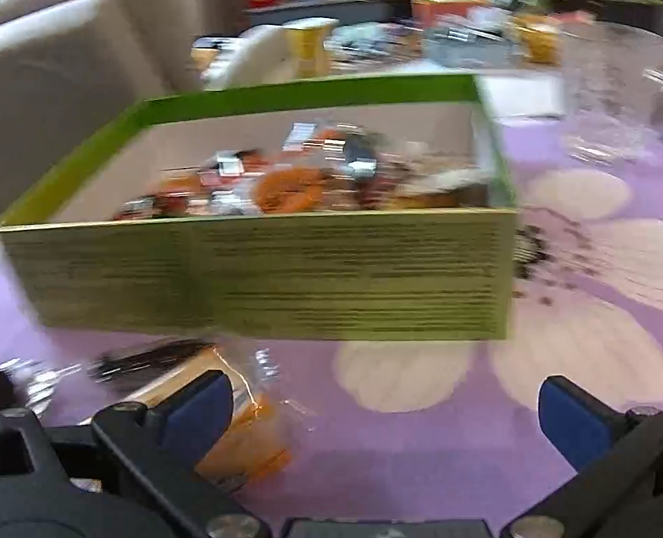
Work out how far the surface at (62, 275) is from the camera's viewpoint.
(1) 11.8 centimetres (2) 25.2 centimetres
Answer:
2
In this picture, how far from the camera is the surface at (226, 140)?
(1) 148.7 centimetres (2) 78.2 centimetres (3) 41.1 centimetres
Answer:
3
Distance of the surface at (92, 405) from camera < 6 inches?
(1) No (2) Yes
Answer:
1
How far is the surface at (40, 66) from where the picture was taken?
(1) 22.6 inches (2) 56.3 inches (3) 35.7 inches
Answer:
1
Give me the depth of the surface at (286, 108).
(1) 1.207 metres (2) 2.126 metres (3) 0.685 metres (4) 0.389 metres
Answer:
4
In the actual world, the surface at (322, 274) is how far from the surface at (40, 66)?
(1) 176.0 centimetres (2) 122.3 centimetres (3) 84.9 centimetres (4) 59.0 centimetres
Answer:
4
